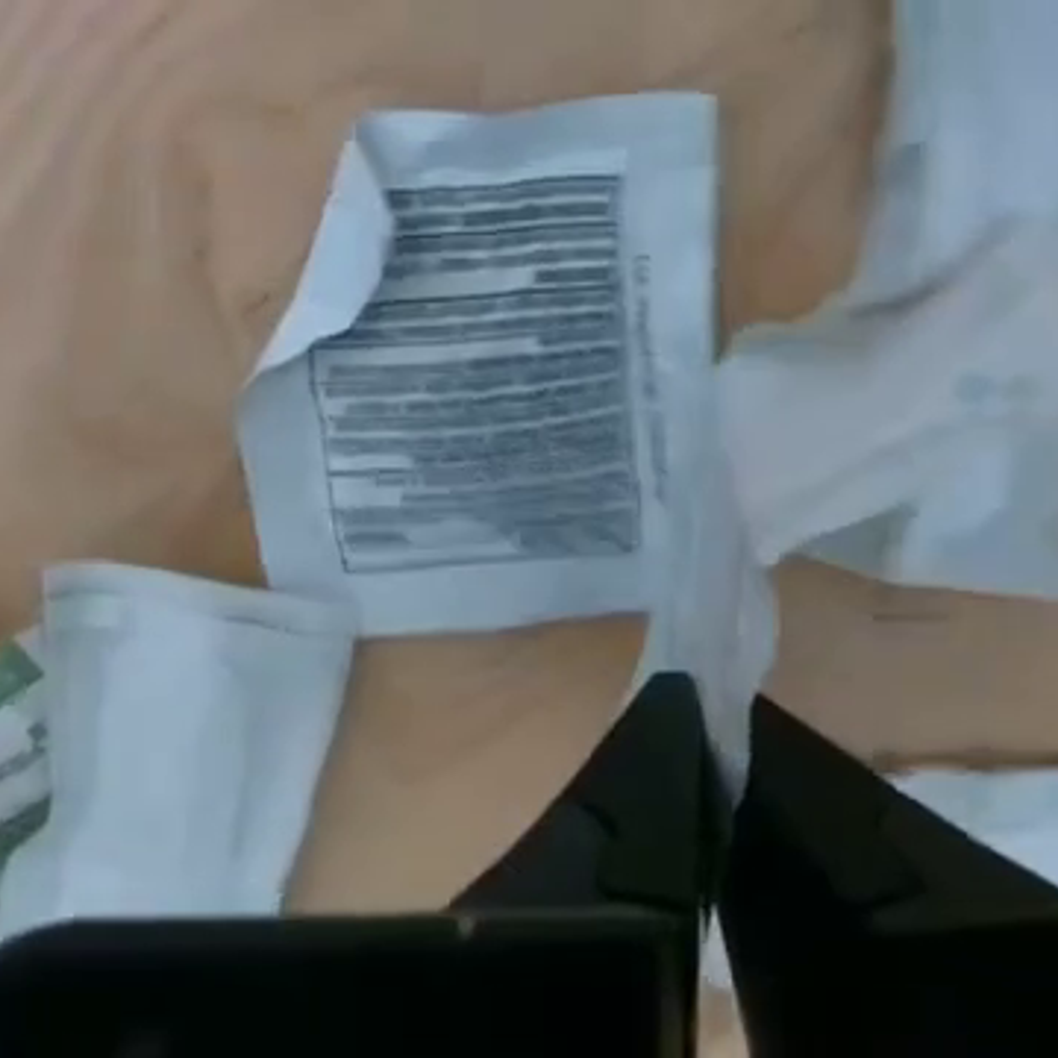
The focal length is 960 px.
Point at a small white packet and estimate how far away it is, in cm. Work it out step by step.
Location: (195, 665)
Edge pixels: (53, 750), (314, 787)
Size in pixels = √((314 - 53)² + (787 - 750)²) = 264 px
Actual size ≈ 3.0 cm
Distance = focal length × actual size / size in pixels = 960 × 3.0 / 264 = 10.9 cm
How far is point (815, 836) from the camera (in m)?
0.066
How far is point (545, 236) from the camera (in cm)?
9.5
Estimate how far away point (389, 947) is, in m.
0.034
